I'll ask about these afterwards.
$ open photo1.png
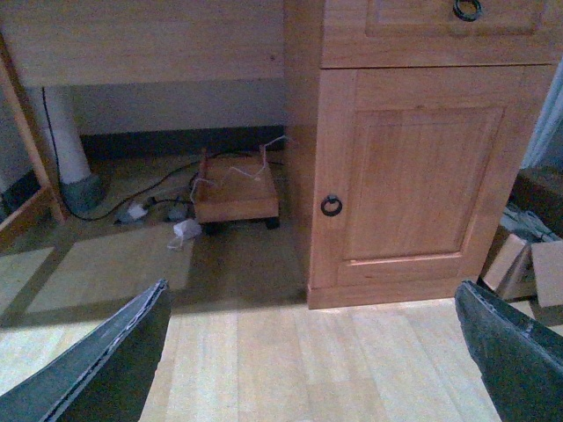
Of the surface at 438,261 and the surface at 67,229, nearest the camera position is the surface at 438,261.
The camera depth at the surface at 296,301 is thirty-four inches.
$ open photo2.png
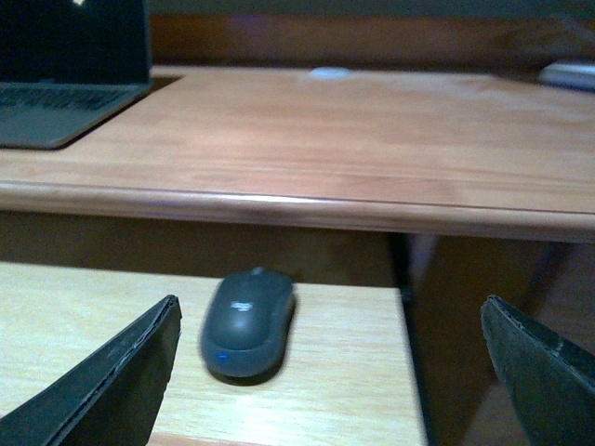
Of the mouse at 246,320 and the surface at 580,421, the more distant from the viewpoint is the mouse at 246,320.
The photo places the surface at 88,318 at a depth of eleven inches.
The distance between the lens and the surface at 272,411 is nine inches.
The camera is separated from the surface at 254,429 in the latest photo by nine inches.
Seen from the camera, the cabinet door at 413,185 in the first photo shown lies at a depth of twenty-seven inches.
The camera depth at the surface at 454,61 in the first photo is twenty-two inches.
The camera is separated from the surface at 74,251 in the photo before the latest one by forty-two inches.
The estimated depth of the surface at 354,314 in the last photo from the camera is eleven inches.
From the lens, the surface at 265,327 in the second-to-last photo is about thirty-one inches away.
